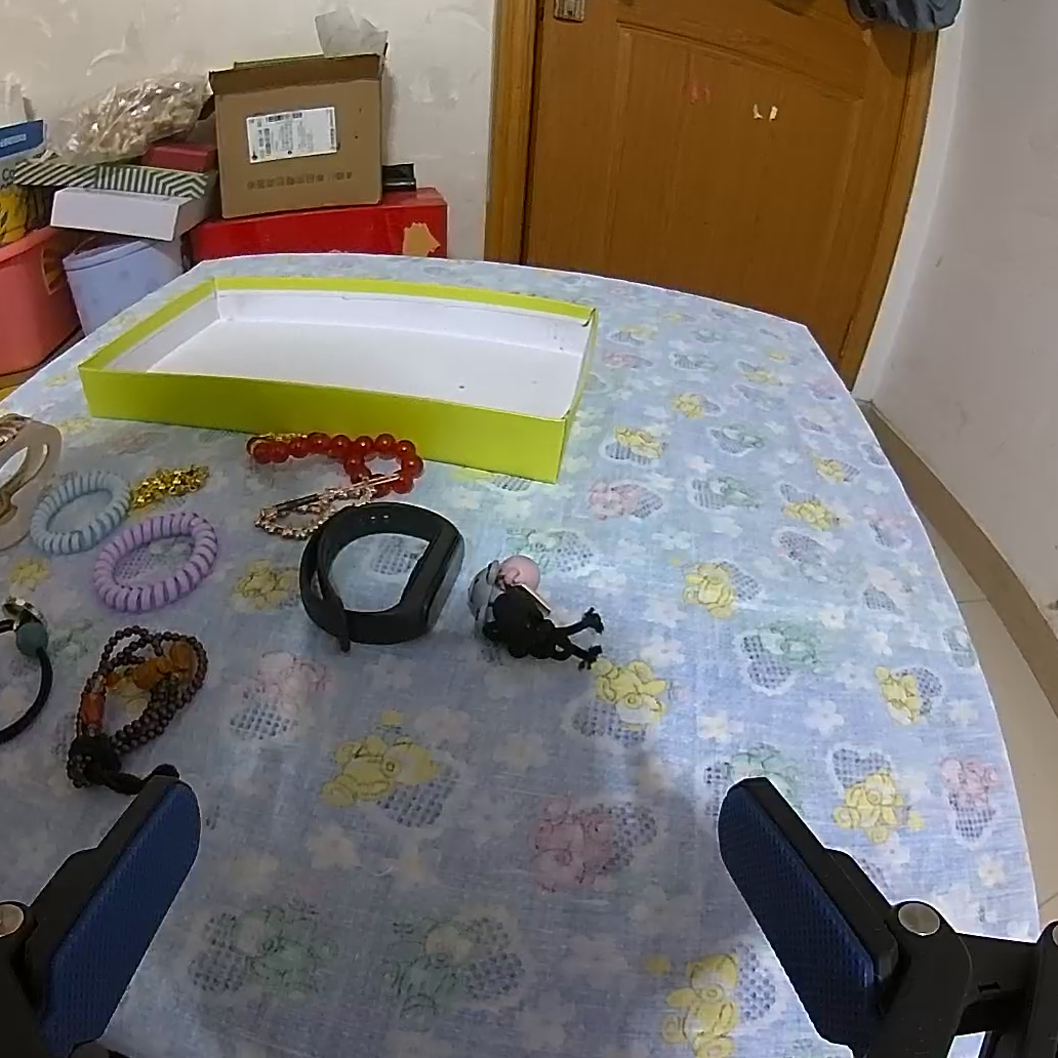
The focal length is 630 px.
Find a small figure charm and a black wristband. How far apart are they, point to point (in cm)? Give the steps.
Small figure charm: at (506, 606), depth ≈ 20.7 cm
Black wristband: at (393, 624), depth ≈ 20.8 cm
Offset in the image plane ≈ 3.8 cm
Depth offset = 20.8 − 20.7 = 0.1 cm
Total distance = √(offset in the image plane² + depth offset²) = √(3.8² + 0.1²) = 3.8 cm
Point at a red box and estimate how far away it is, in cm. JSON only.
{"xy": [409, 221], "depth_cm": 83.8}
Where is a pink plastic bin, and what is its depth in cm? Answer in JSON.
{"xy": [5, 310], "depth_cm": 69.4}
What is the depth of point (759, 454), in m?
0.31
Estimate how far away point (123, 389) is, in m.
0.31
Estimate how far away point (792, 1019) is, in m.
0.13
